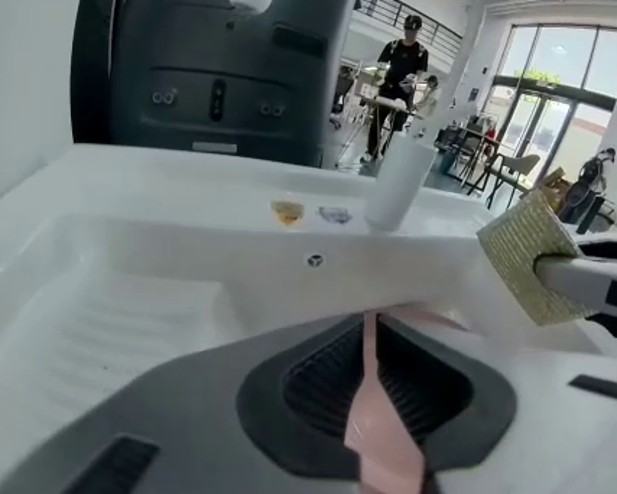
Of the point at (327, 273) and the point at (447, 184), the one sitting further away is the point at (447, 184).
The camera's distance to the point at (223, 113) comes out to 41 cm.
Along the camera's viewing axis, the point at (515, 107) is 307 cm out.
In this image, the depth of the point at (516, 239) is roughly 13 cm.
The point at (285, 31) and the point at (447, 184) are 297 cm apart.
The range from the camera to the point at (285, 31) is 32 cm.
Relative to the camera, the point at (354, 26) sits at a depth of 351 cm.
